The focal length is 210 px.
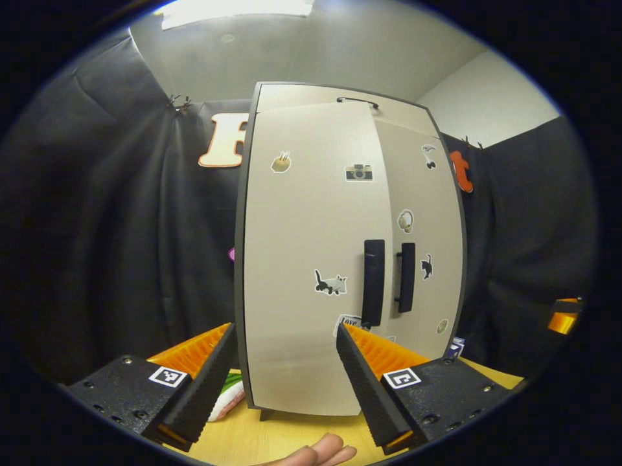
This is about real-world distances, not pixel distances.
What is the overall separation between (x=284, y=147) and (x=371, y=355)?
0.390m

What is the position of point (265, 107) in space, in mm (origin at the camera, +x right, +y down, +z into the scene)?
(-104, -359, 423)

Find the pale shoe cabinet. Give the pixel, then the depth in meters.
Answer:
[296,259], 0.340 meters

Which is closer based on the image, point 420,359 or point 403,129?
point 420,359

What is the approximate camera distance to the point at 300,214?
13.70 inches

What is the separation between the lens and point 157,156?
1.854ft

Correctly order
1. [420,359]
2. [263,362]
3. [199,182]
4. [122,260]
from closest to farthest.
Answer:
[420,359] → [263,362] → [122,260] → [199,182]

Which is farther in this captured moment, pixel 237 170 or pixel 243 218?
pixel 237 170

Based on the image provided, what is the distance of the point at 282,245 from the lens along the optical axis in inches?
13.46

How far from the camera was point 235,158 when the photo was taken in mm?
687

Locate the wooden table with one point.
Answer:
(264, 440)

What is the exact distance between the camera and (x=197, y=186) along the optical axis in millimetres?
653

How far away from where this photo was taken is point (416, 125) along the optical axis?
1.579ft

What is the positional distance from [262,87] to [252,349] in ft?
2.419

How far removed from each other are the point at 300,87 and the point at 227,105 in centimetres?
46.2

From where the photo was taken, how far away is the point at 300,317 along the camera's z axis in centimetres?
32.9

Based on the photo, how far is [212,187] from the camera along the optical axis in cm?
66.5

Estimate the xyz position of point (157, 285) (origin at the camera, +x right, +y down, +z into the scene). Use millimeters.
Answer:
(-506, 198, 528)

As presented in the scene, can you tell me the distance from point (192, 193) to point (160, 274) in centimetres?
34.9
